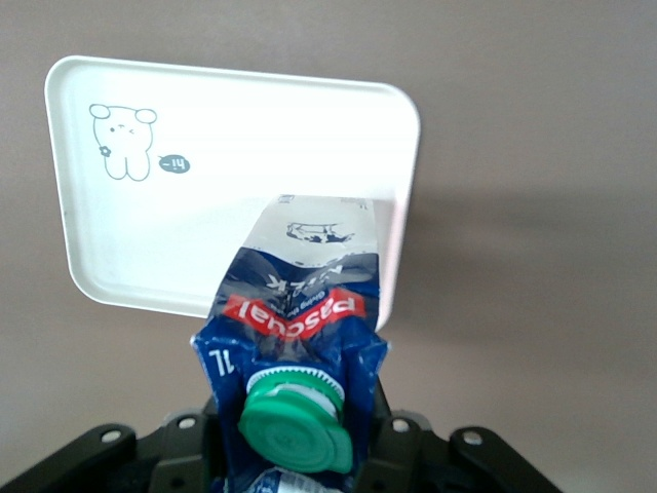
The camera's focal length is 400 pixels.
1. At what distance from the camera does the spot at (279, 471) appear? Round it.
~0.13 m.
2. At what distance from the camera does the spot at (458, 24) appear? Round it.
~0.29 m.
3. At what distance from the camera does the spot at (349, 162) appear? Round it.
~0.32 m.
